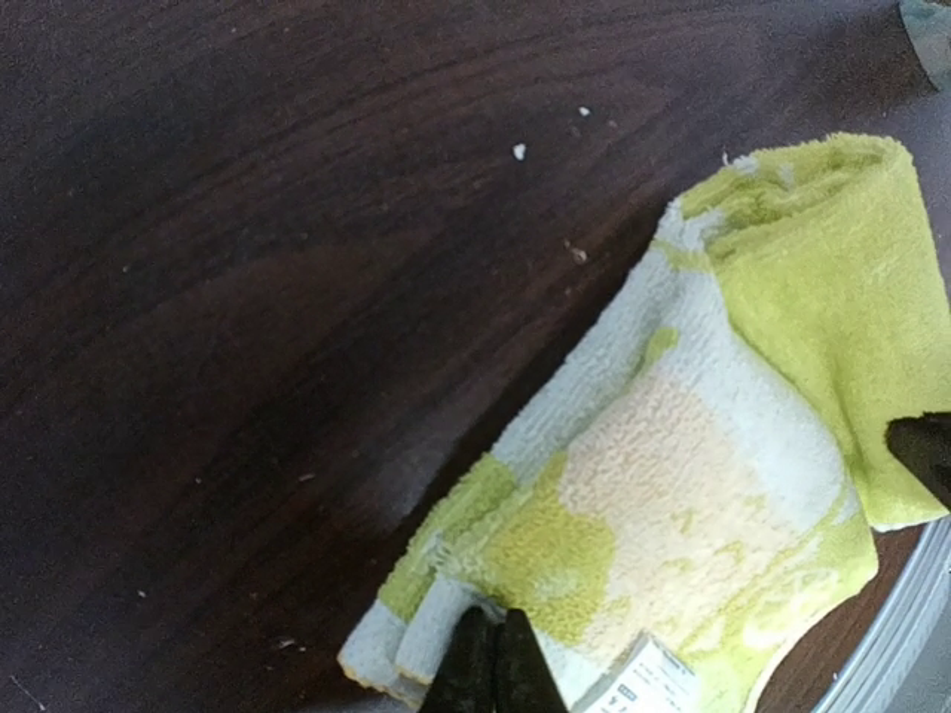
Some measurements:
Prompt: Using the camera axes x right, y down, z forward, what are the x, y, z coordinates of the barcode tag in m?
Response: (0.040, 0.076, 0.101)

